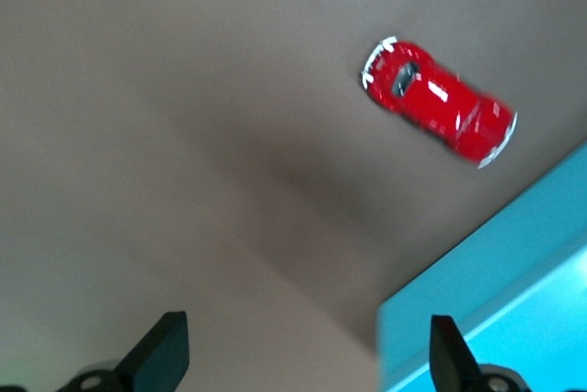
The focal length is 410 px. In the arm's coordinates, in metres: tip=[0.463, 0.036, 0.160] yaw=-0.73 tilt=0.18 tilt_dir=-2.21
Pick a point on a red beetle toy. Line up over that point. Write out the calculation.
Red beetle toy: at (402, 77)
Going straight down, the gripper lands at: (319, 190)
Gap right in the image ≈ 0.057 m
Gap up in the image ≈ 0.086 m
Image right, in the arm's axes = (cos(yaw), sin(yaw)) = (cos(-0.73), sin(-0.73)) = (0.745, -0.667)
Image up, in the arm's axes = (-sin(yaw), cos(yaw)) = (0.667, 0.745)
Move = gap right × image right + gap up × image up = 0.057 × (0.745, -0.667) + 0.086 × (0.667, 0.745) = (0.100, 0.026) m
Target = tip + move = (0.463, 0.036) + (0.100, 0.026) = (0.563, 0.062) m
Distance to move = √(0.100² + 0.026²) = 0.103 m
Lined up before the move (within 0.02 m)? 0.103 ≥ 0.02, so no
